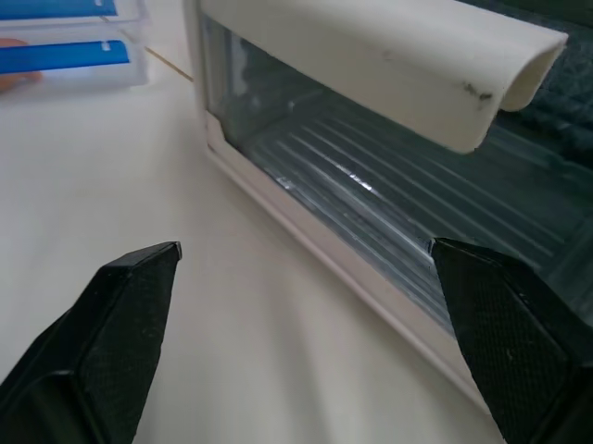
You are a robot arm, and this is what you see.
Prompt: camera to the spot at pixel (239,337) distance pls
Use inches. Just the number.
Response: 7.9

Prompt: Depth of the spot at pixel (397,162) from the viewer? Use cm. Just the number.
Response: 27.3

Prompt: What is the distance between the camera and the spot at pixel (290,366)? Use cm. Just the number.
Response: 19.0

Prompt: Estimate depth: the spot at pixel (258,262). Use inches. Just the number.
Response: 9.3

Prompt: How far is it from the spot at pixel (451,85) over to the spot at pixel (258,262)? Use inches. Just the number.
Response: 6.7

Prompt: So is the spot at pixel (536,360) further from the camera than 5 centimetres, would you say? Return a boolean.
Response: True

